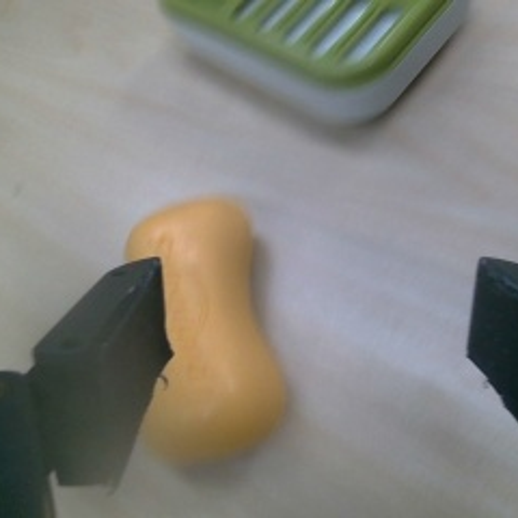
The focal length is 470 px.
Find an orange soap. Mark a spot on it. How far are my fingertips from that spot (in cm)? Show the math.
Where the fingertips would meet: at (314, 286), depth ≈ 11.2 cm
Orange soap: at (216, 411), depth ≈ 14.1 cm
Ahead = object depth - fingertip depth = 14.1 - 11.2 = 2.9 cm
Right of the fingertips ≈ -2.7 cm
Down from the fingertips ≈ 3.9 cm
Total distance = √(ahead² + right² + down²) = √(2.9² + (-2.7)² + 3.9²) = 5.6 cm
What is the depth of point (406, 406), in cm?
15.6
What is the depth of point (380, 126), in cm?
20.1
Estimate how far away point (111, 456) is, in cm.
7.1
